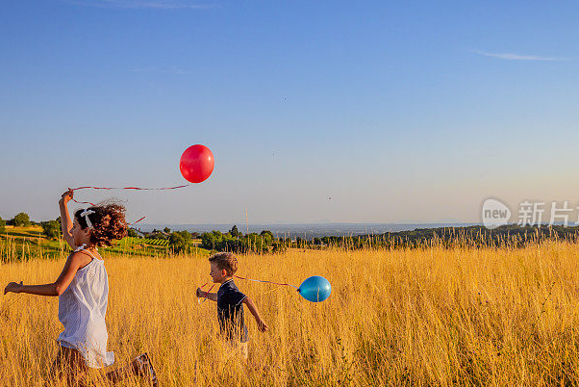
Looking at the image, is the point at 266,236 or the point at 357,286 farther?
the point at 266,236

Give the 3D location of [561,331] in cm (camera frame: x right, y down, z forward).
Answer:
(251, 128, 417)

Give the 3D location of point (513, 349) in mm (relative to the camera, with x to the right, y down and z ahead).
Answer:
(1757, 1229, 3552)

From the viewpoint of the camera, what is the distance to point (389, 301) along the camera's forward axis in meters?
6.02

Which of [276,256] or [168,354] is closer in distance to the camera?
[168,354]

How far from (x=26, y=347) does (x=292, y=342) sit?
2771mm

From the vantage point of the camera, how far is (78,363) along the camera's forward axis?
3464 mm

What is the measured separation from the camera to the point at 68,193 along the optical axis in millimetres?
3955

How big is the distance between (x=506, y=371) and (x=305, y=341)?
67.8 inches

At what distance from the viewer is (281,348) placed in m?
4.20

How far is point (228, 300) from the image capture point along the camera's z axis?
4358 mm

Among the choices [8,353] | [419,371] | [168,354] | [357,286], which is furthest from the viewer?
[357,286]

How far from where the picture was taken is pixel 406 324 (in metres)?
4.56

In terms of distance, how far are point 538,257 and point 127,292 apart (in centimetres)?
713

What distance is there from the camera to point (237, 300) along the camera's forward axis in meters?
4.31

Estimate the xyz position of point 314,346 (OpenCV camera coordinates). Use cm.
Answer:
(22, 136, 410)

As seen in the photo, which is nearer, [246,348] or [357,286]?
[246,348]

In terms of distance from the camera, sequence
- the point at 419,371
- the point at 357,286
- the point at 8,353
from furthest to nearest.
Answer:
1. the point at 357,286
2. the point at 8,353
3. the point at 419,371

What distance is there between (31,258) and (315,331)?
9463mm

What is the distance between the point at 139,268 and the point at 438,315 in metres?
8.45

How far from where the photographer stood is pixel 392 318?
5.42 meters

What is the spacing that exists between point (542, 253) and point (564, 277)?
7.31 ft

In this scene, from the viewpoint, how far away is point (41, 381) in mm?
3364
